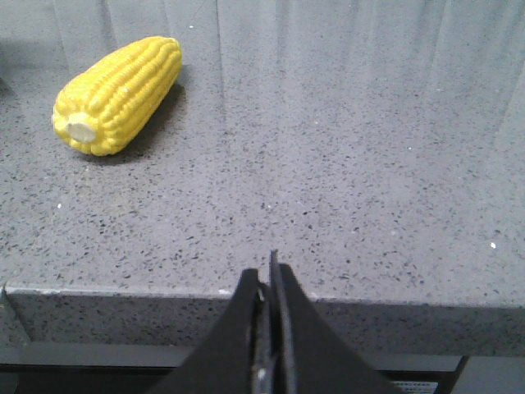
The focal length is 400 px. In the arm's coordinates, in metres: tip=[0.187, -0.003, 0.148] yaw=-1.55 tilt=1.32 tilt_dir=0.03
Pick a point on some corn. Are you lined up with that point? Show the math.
Corn: pixel (104, 106)
Where the gripper would land if lowered straight down: (273, 384)
Offset right in the image ≈ -0.097 m
Offset up in the image ≈ 0.151 m
Image right, in the arm's axes = (cos(yaw), sin(yaw)) = (cos(-1.55), sin(-1.55)) = (0.021, -1.000)
Image up, in the arm's axes = (-sin(yaw), cos(yaw)) = (1.000, 0.021)
Move = offset right · image right + offset up · image up = -0.097 · (0.021, -1.000) + 0.151 · (1.000, 0.021) = (0.149, 0.100) m
Goal = tip + move = (0.187, -0.003) + (0.149, 0.100) = (0.336, 0.097) m
Length of the move = √(0.149² + 0.100²) = 0.179 m
Lined up (within 0.02 m)? 0.179 ≥ 0.02, so no
